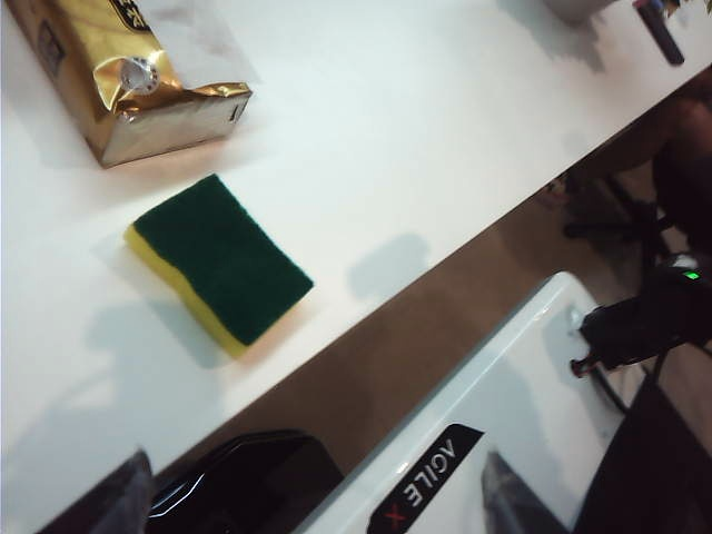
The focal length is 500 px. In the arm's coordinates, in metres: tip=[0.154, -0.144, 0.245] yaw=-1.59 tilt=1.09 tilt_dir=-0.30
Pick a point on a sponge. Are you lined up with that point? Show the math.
Sponge: pixel (198, 238)
Going straight down, the gripper lands at: (138, 520)
Gap right in the picture ≈ -0.006 m (measured parallel to the ground, though from here the point appears right of the landing spot)
Gap up in the picture ≈ 0.156 m
Picture right, in the arm's axes = (cos(yaw), sin(yaw)) = (cos(-1.59), sin(-1.59)) = (-0.019, -1.000)
Picture up, in the arm's axes = (-sin(yaw), cos(yaw)) = (1.000, -0.019)
Move = gap right · picture right + gap up · picture up = -0.006 · (-0.019, -1.000) + 0.156 · (1.000, -0.019) = (0.156, 0.003) m
Goal = tip + move = (0.154, -0.144) + (0.156, 0.003) = (0.310, -0.141) m
Distance to move = √(0.156² + 0.003²) = 0.156 m
Lined up (within 0.02 m)? 0.156 ≥ 0.02, so no
